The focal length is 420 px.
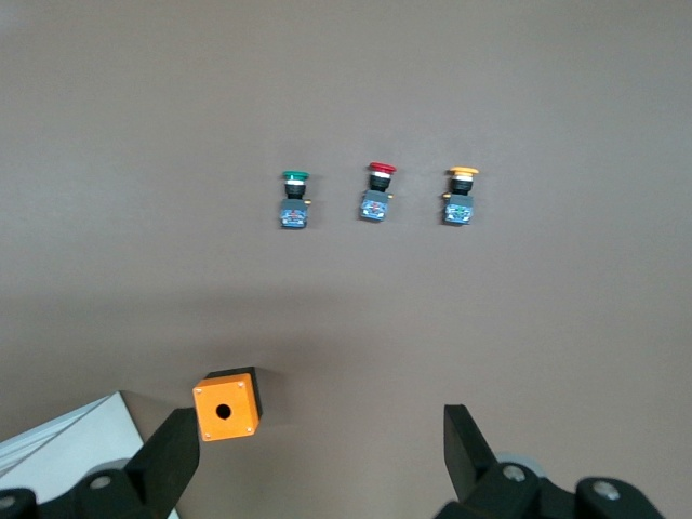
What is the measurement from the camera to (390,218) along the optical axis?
0.613 metres

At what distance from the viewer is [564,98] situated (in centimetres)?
59.3

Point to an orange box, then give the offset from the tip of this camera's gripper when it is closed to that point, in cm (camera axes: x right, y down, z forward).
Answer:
(227, 404), offset (-15.7, 14.0, 41.5)

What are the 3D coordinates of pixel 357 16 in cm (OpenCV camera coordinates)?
(1.2, -34.4, 58.5)

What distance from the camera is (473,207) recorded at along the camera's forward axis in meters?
0.610

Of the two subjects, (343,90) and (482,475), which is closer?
(482,475)

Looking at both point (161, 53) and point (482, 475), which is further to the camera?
point (161, 53)

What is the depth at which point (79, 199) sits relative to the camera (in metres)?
0.615

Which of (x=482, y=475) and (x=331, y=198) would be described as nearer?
(x=482, y=475)

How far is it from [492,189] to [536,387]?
308 millimetres

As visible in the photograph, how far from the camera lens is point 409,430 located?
643 mm

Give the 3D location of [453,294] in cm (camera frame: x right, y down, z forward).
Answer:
(15.6, 5.0, 62.2)

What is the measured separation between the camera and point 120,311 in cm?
63.0

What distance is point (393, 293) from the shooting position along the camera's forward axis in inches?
24.53

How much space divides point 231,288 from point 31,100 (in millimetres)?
397

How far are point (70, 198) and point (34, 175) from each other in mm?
62

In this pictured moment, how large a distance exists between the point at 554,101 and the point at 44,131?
29.09 inches

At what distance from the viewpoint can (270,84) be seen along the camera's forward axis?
23.46 inches
